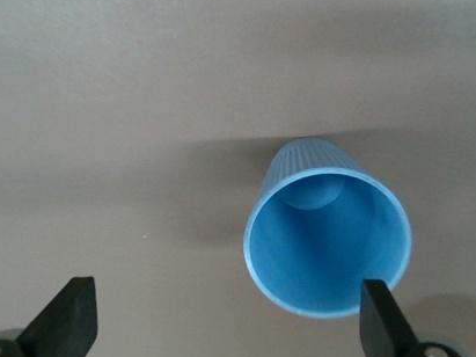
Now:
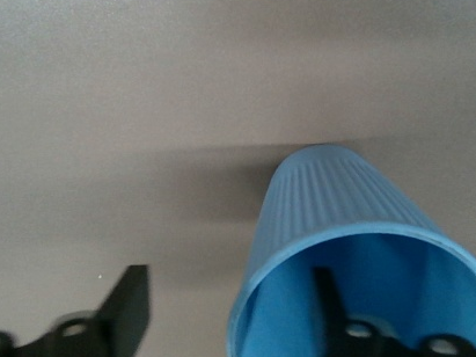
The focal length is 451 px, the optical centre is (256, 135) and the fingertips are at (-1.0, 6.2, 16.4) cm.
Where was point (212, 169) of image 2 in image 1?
[228, 156]
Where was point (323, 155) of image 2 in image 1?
[308, 142]
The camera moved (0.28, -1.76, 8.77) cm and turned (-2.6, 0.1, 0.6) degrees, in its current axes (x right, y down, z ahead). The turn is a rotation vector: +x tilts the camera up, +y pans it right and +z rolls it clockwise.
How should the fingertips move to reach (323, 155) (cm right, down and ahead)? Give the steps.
Same point in image 1: (308, 142)
Lens distortion: small
Without the rotation = (308, 142) rotated by (2.6, -0.1, -0.6) degrees = (307, 121)
Shift in y = 121 - 155 = -34 px
Pixels from centre = 121 - 135 = -14 px
Depth = (focal length · move down - pixels from centre · move ahead) / shift = (451 · (-1.76) - (-14) · 8.77) / (-34) = (-793.76 - (-122.78)) / (-34) = -670.98 / (-34) = 19.7 cm
Right of the camera = (x - centre x) · depth / focal length = (323 - 256) · 19.7 / 451 = 2.9 cm
Down from the camera = (y - centre y) · depth / focal length = (155 - 135) · 19.7 / 451 = 0.9 cm
Offset = (right, down, depth) - fingertips = (2.9, 0.9, 19.7) - (-1.0, 6.2, 16.4) = (3.9, -5.3, 3.3) cm
Between the fingers? no
